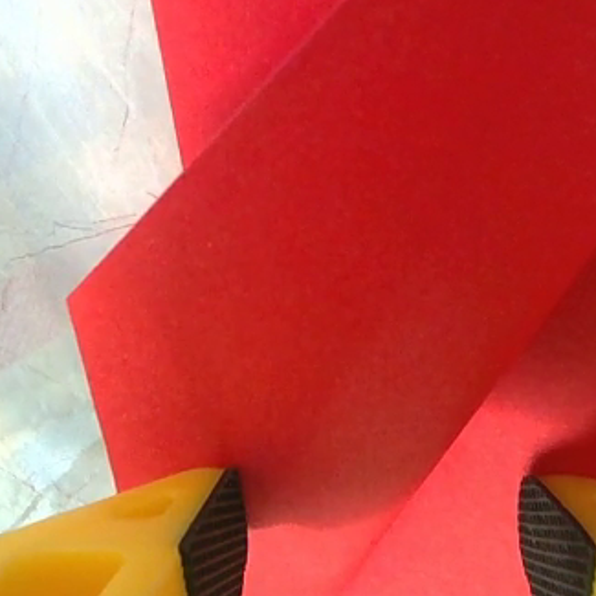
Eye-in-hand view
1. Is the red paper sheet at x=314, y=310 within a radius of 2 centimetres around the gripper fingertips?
no
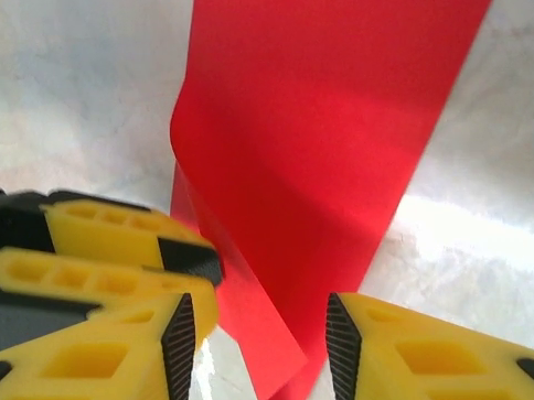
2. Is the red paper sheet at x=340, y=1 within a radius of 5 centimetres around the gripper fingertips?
no
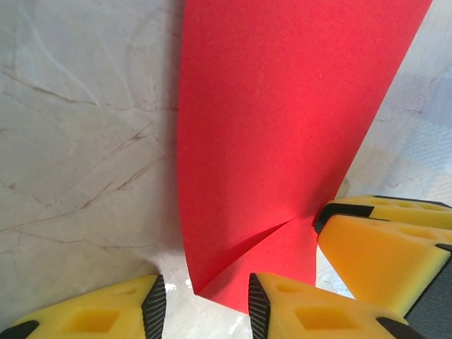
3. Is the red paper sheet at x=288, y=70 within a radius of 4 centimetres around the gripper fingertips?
no
